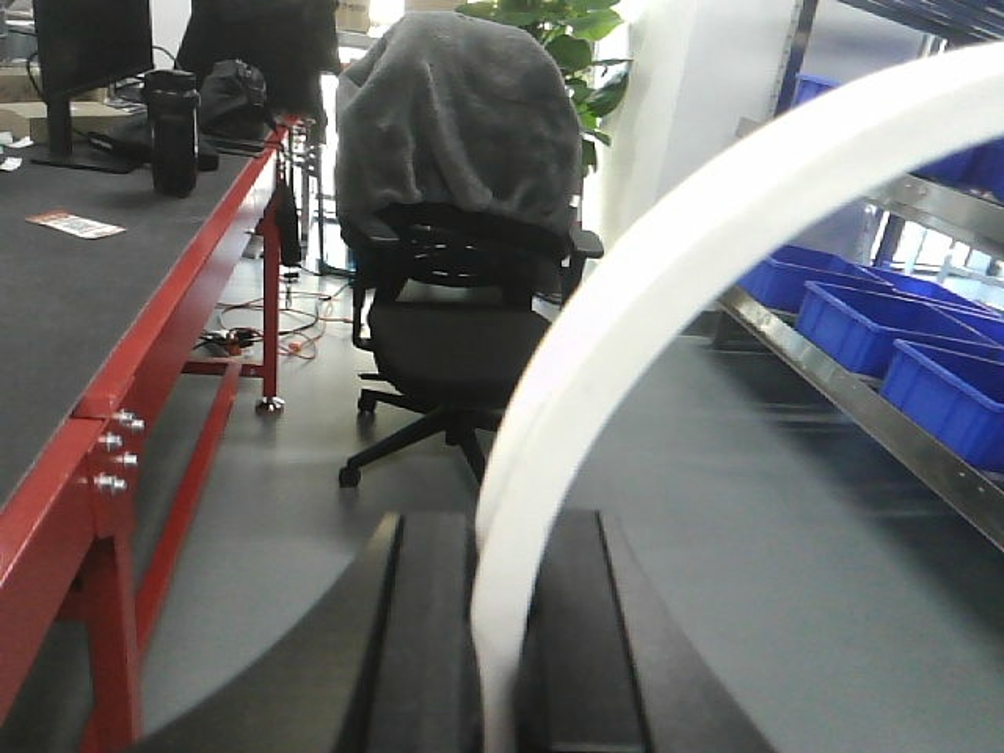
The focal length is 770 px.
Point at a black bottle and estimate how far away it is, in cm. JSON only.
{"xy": [168, 90], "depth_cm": 127.5}
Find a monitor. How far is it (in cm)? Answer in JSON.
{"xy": [96, 43], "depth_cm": 130.8}
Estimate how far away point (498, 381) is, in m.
1.667
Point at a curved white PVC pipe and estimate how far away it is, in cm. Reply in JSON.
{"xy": [912, 113], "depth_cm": 7.7}
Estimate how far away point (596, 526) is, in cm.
10.1
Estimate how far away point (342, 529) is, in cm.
173.3
